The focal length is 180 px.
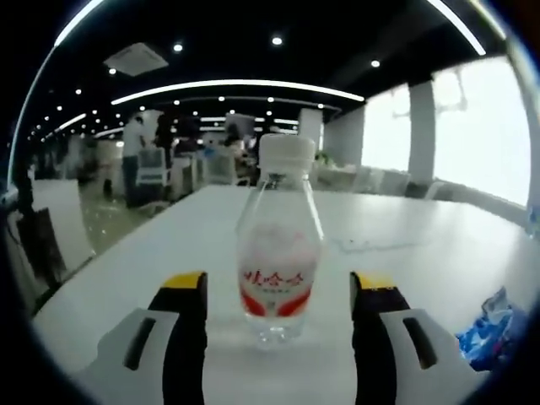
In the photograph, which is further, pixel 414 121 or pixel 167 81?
pixel 167 81

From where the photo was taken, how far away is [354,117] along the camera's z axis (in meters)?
4.411

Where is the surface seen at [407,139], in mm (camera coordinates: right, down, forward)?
(2409, -1070, 2534)

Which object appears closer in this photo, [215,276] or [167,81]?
[215,276]

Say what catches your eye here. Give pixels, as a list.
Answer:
- crumpled blue wrapper (493, 329)
- small clear bottle (278, 252)
- white table (440, 252)

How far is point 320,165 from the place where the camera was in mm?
3161

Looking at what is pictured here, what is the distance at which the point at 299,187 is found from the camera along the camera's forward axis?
0.094 m

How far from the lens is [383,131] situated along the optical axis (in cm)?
326.2

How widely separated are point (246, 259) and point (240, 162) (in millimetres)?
2196

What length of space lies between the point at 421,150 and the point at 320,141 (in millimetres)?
3843

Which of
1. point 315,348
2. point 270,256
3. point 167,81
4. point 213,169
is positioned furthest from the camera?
point 167,81

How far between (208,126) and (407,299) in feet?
19.638

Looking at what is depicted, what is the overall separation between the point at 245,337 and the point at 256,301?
0.080 metres

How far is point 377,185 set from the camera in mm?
2129

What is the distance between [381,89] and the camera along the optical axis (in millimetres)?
3045

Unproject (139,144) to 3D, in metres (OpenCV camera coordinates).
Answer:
(-2.387, -0.917, 2.326)

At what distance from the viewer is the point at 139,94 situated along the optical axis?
2971mm

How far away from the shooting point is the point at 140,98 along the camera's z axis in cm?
333.0
